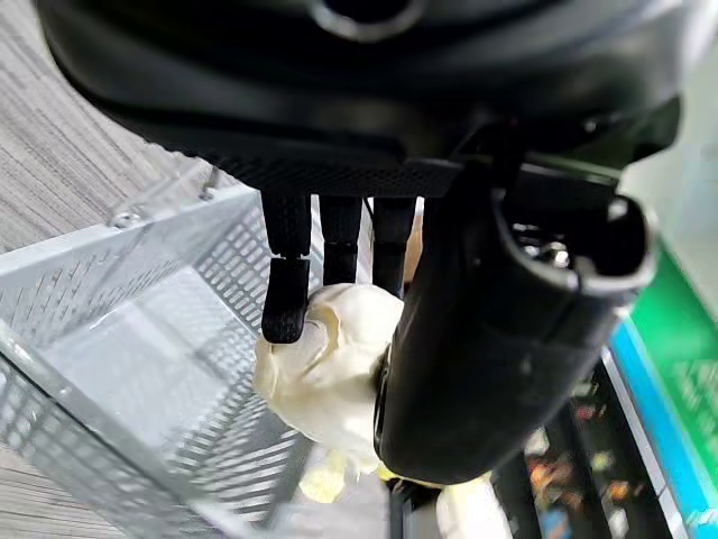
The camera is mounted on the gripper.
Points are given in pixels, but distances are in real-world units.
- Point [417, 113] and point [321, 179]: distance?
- 32 millimeters
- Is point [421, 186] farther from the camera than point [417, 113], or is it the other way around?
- point [421, 186]
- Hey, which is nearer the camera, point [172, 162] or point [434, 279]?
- point [434, 279]
